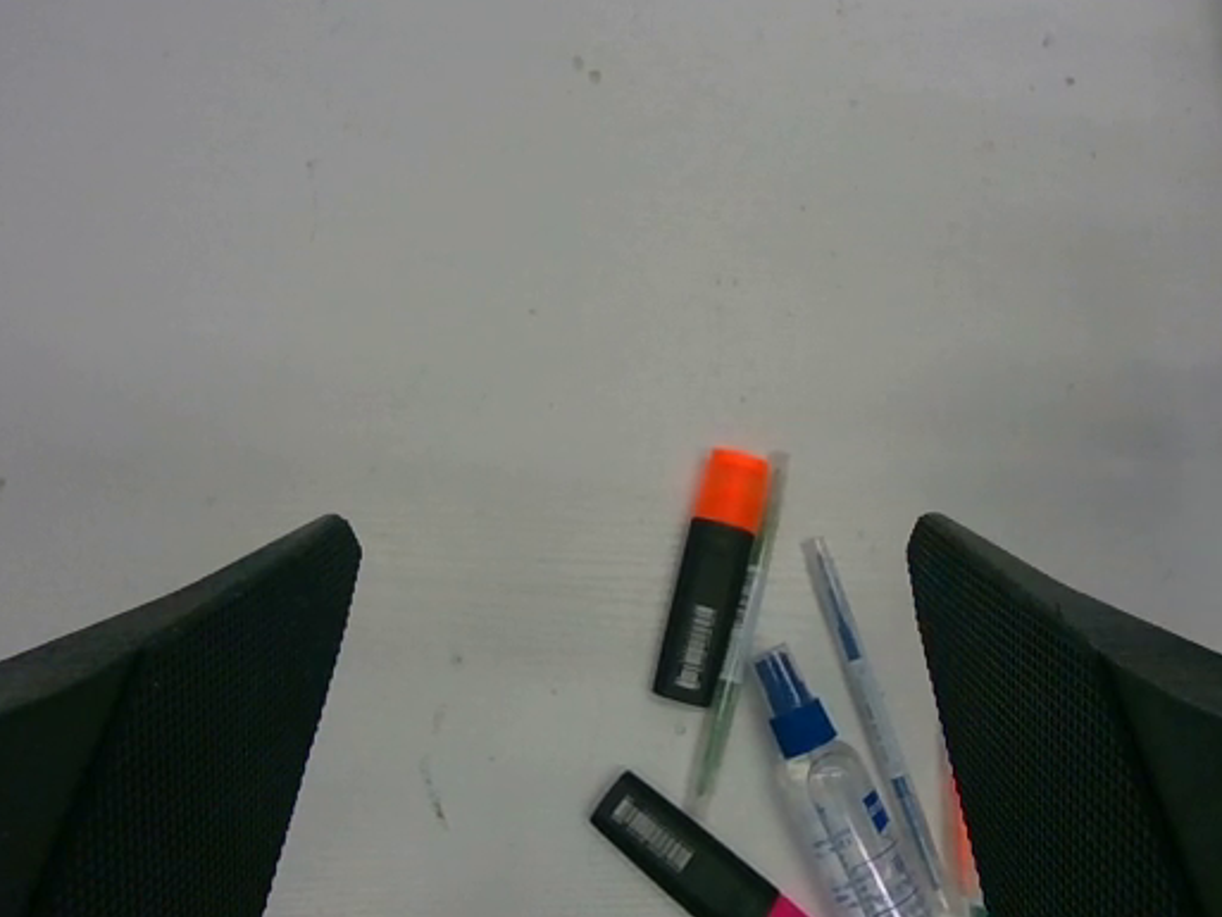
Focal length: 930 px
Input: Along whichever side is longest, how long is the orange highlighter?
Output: About 10.2 centimeters.
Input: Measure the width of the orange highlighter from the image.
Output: About 2.6 centimeters.
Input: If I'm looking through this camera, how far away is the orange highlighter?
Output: About 38.1 centimeters.
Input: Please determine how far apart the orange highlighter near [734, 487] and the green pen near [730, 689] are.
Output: About 8.1 centimeters.
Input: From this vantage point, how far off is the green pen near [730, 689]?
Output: About 36.8 centimeters.
